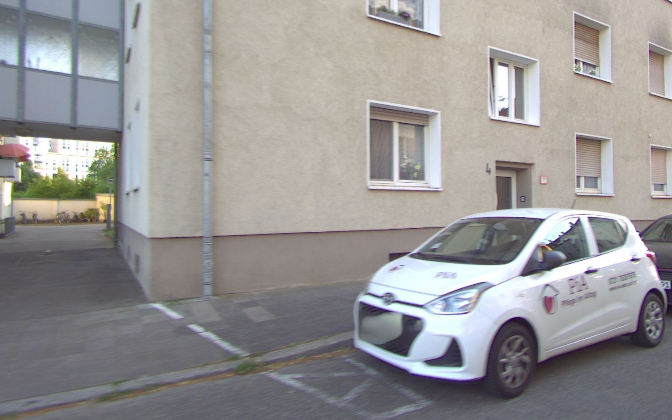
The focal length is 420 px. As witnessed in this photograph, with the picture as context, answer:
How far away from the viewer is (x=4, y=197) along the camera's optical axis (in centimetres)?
3558

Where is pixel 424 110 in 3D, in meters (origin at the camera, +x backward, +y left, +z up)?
(-8.69, -1.86, 2.02)

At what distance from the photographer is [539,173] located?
33.0ft

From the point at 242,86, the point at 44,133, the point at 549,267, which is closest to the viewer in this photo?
the point at 549,267

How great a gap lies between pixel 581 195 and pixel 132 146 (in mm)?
10881

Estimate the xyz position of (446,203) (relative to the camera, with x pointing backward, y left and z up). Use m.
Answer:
(-8.61, -2.28, 0.12)

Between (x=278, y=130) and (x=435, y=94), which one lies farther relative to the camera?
(x=435, y=94)

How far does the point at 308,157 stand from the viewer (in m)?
7.06

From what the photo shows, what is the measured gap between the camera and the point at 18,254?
1065 centimetres

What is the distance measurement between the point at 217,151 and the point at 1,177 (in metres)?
35.2

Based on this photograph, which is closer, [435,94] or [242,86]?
[242,86]

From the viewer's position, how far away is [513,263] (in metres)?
3.56

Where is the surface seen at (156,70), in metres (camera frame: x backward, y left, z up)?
(-5.88, 2.52, 1.89)

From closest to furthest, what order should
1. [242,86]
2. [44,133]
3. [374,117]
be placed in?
[242,86] < [374,117] < [44,133]

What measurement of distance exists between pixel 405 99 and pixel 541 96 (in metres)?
4.35

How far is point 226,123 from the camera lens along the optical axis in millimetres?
6397

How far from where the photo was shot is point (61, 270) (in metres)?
8.04

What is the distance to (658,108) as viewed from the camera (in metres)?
13.1

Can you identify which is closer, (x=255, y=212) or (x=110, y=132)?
(x=255, y=212)

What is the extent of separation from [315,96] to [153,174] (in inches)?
111

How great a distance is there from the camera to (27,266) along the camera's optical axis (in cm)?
852

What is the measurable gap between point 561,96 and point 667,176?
6434mm

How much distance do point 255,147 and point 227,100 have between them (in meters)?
0.78
